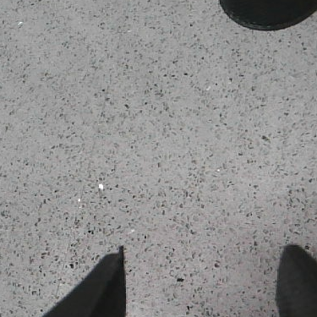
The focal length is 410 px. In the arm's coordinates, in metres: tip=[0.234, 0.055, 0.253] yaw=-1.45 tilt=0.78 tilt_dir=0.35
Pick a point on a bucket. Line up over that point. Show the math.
Bucket: at (273, 0)
Where the gripper would land: (259, 310)
Offset right in the image ~ 0.030 m
Offset up in the image ~ 0.196 m
Image right, in the arm's axes = (cos(yaw), sin(yaw)) = (cos(-1.45), sin(-1.45)) = (0.121, -0.993)
Image up, in the arm's axes = (-sin(yaw), cos(yaw)) = (0.993, 0.121)
Move = offset right * image right + offset up * image up = 0.030 * (0.121, -0.993) + 0.196 * (0.993, 0.121) = (0.198, -0.006) m
Goal = tip + move = (0.234, 0.055) + (0.198, -0.006) = (0.432, 0.049) m
Length of the move = sqrt(0.198**2 + (-0.006)**2) = 0.198 m
Lined up before the move (within 0.02 m)? 0.198 >= 0.02, so no
